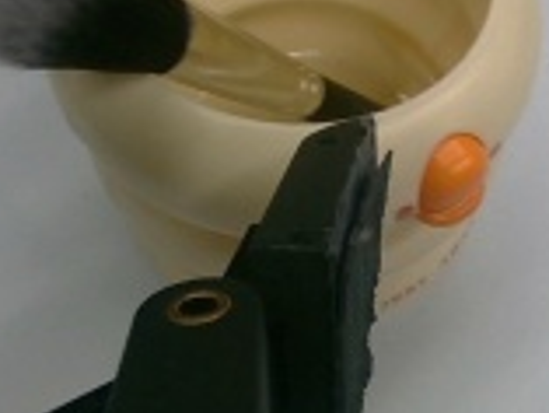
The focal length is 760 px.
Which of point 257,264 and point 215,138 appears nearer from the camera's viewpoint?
point 257,264

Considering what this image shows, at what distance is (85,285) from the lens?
230mm

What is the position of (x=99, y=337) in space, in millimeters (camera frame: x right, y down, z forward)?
(-45, 35, 225)

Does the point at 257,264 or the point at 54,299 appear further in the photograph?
the point at 54,299

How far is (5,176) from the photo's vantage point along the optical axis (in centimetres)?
24.5

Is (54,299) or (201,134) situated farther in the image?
(54,299)

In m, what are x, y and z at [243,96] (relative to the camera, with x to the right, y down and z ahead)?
(-0.006, -0.022, 0.155)

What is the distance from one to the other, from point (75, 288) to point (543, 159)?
0.146 meters

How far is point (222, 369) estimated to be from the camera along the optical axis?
68mm

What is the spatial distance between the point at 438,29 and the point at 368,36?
0.109 feet

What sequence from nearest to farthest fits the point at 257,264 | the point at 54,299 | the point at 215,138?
the point at 257,264
the point at 215,138
the point at 54,299

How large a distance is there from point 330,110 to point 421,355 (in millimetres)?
82

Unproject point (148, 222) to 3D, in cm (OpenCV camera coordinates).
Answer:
(-2.5, 0.3, 17.2)

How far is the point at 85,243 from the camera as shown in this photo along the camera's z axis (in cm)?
23.6

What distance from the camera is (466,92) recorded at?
138 millimetres

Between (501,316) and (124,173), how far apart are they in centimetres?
12.3

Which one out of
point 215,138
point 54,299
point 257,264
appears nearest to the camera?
point 257,264

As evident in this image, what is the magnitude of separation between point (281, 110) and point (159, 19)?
0.149 ft

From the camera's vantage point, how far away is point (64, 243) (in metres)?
0.236

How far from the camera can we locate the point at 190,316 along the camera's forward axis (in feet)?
0.251

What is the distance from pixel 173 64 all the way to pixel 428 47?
8.1 cm

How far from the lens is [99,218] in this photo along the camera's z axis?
23.8cm

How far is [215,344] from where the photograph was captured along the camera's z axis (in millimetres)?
71
